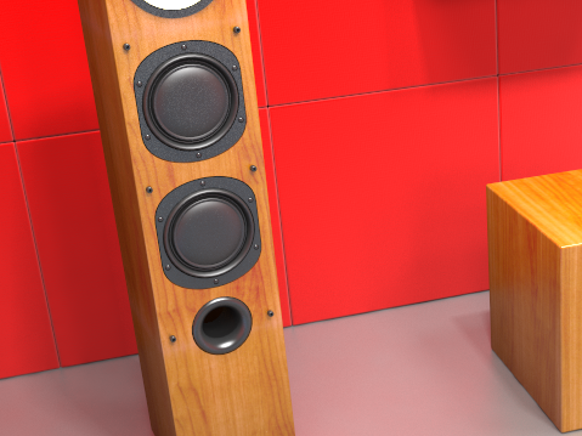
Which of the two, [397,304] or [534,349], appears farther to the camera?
[397,304]

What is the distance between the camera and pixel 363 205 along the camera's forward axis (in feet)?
7.62

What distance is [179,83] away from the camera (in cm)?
159

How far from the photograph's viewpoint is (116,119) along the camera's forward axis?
5.42 ft

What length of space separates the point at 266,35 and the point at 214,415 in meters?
0.79

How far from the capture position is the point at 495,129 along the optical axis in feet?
7.62

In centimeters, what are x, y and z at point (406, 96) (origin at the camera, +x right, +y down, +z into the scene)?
(24, -26, 226)

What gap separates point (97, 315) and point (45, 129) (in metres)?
0.41

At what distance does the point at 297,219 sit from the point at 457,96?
0.43 m

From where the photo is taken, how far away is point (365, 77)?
2228mm

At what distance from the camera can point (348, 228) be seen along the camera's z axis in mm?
2333

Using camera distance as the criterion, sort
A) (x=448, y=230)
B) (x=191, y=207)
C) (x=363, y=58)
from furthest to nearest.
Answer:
(x=448, y=230)
(x=363, y=58)
(x=191, y=207)

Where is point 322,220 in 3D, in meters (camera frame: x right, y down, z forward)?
(0.07, 0.01, 2.31)

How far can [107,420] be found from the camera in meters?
2.09

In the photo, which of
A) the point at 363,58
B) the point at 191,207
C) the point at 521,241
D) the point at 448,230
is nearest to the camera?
the point at 191,207

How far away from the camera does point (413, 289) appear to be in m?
2.41

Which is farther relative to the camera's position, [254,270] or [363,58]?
[363,58]

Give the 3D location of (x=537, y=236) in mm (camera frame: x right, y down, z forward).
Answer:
(427, 31, 1839)

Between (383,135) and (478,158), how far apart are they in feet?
0.74

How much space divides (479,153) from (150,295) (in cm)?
93

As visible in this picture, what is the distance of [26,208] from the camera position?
2.18 meters

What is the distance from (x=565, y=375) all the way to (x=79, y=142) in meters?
1.04

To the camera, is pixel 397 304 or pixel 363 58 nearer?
pixel 363 58
